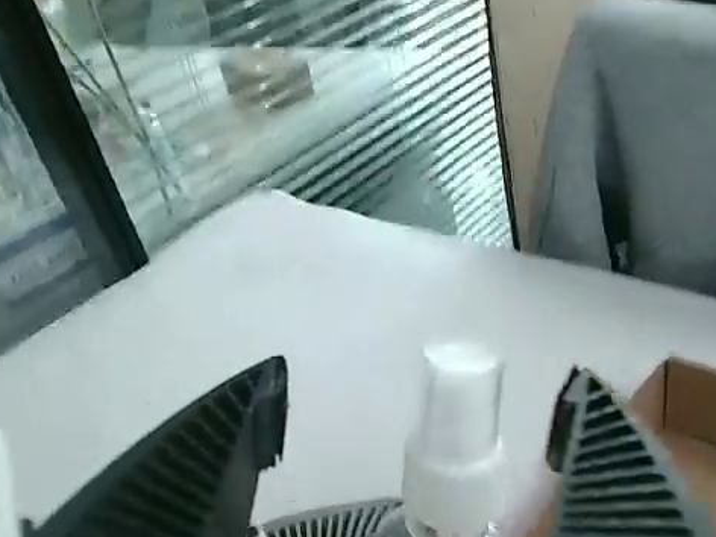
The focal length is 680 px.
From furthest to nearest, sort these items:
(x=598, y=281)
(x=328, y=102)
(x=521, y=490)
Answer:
(x=328, y=102), (x=598, y=281), (x=521, y=490)

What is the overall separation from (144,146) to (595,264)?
535 mm

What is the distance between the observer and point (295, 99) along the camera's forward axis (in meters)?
0.992

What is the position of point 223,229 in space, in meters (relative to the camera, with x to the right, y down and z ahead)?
(-0.161, -0.046, 0.814)

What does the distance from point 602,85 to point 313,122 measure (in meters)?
0.526

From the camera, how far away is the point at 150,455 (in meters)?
0.100

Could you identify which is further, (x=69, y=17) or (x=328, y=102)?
(x=328, y=102)

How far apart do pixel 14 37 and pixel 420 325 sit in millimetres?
514

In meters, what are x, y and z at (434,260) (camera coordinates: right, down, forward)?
(0.074, -0.008, 0.665)

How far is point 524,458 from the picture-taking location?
455mm

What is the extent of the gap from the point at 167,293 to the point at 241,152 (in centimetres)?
30.6

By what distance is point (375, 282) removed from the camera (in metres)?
0.647

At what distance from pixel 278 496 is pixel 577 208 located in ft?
1.271

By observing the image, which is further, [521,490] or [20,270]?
[20,270]

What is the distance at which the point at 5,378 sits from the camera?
0.624m

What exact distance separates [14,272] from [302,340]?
0.376m

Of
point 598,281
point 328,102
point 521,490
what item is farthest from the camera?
point 328,102

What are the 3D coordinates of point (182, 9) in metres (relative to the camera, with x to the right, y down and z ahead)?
(-0.212, -0.312, 0.829)

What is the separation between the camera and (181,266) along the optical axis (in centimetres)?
75.5

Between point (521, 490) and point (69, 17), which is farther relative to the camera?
point (69, 17)

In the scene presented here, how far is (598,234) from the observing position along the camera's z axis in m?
0.652

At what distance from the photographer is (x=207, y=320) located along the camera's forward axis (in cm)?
64.4

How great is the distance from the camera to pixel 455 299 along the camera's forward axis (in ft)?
1.980
